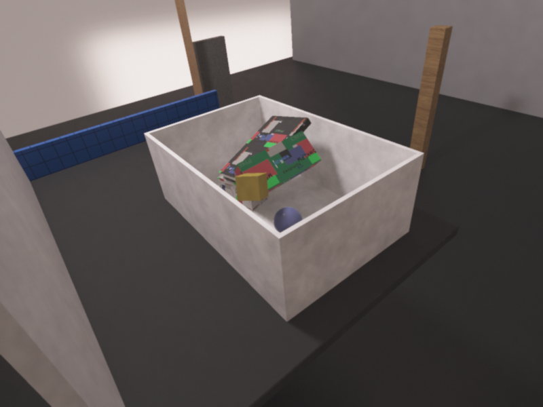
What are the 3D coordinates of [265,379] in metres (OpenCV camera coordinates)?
(-0.010, 0.303, 0.589)

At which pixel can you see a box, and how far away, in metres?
(282, 161), 0.827 metres

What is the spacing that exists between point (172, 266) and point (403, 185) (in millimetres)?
567

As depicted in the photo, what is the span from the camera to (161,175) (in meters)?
0.998

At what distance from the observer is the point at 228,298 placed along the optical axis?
0.739 metres

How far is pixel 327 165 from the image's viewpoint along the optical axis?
99.4cm

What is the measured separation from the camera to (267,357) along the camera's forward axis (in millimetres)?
621

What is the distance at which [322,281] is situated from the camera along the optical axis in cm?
69.7

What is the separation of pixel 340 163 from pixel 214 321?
1.737 ft

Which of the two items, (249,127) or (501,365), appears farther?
(501,365)

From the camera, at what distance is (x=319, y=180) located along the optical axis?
3.460 feet

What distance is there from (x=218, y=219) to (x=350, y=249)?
0.954 feet

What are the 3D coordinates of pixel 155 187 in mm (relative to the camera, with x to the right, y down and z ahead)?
(-387, -53, 1140)

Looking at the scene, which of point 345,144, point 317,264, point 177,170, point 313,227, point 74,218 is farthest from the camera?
point 74,218

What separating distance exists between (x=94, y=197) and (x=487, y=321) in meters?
1.801

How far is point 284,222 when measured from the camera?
74.6 centimetres

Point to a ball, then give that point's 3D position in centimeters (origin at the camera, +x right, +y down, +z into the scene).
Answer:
(286, 218), at (3.3, 3.3, 74.6)

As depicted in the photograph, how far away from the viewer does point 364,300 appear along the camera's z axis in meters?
0.704

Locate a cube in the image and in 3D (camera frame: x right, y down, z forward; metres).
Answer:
(252, 186), at (-0.041, -0.035, 0.728)

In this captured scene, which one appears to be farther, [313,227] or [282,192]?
[282,192]
